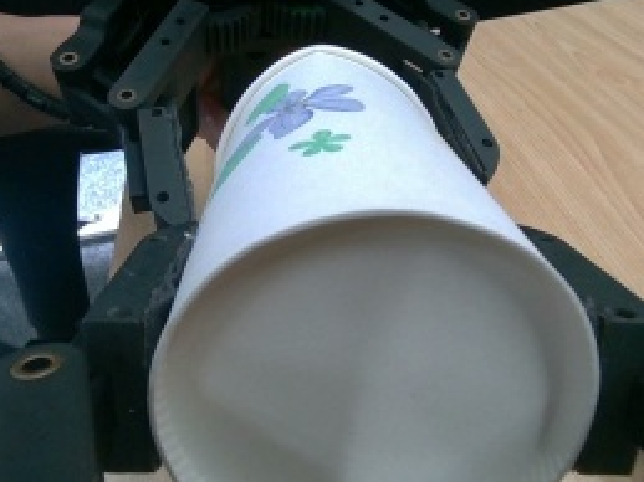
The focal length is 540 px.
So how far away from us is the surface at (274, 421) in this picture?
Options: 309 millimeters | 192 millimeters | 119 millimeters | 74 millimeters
74 millimeters

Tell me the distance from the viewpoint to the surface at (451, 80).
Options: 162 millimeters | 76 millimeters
162 millimeters

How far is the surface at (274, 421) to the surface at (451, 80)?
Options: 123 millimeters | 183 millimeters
123 millimeters

